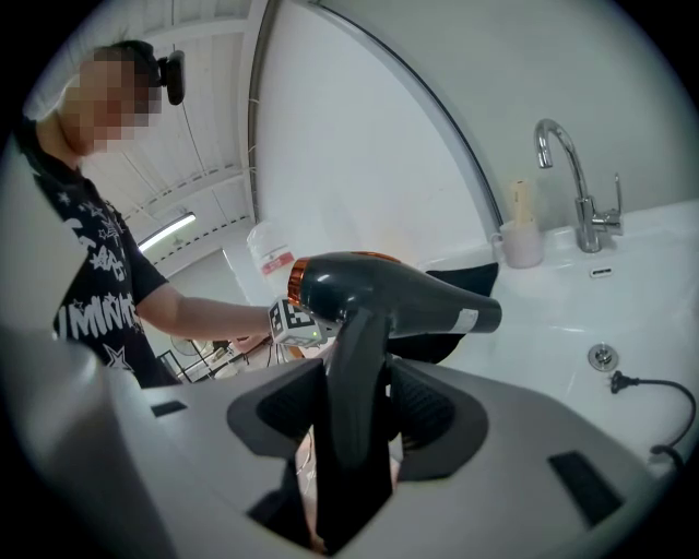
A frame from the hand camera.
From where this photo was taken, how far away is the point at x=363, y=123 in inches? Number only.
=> 19.2
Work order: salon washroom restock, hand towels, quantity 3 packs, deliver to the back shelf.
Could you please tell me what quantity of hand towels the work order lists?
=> The work order lists 3 packs of hand towels.
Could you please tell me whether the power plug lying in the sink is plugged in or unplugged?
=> Unplugged
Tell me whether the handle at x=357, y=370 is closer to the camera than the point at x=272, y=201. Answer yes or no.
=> Yes.
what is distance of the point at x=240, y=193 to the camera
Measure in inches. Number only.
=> 97.0
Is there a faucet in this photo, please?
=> Yes, there is a faucet in the photo.
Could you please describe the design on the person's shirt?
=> White stars and lettering on black
